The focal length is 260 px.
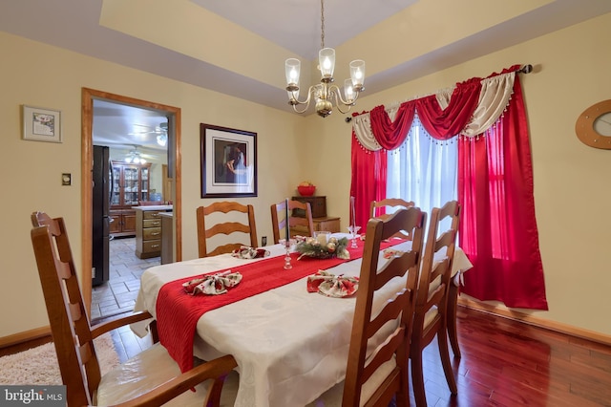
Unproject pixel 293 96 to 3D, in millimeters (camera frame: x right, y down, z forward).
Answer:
(-84, -751, 1801)

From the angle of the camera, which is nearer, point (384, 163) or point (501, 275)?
point (501, 275)

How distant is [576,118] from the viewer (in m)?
1.98

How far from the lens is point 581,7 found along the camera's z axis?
1.80 metres

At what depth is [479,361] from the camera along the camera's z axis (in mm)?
1741

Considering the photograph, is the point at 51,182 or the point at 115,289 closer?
the point at 51,182

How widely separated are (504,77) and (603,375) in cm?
225

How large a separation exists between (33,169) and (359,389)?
2.82 m

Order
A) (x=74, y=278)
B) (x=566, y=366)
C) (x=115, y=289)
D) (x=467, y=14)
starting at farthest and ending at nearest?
(x=115, y=289) → (x=467, y=14) → (x=566, y=366) → (x=74, y=278)

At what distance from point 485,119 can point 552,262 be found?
132 centimetres

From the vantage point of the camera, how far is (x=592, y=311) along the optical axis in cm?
195

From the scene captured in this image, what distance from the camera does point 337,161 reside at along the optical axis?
3639mm

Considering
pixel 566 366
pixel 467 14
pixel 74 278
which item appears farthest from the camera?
pixel 467 14

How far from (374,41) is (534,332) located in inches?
121

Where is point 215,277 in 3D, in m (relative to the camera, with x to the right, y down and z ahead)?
(-0.39, 0.32, 1.10)

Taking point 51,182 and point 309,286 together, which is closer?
point 309,286

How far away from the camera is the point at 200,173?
118 inches

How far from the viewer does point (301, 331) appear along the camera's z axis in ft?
2.54

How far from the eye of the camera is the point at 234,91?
3109mm

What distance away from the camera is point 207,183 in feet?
9.98

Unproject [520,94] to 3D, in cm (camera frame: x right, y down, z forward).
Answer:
(185, -94, 219)

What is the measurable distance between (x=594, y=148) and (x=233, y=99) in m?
3.49

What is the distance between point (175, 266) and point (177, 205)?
5.29 feet
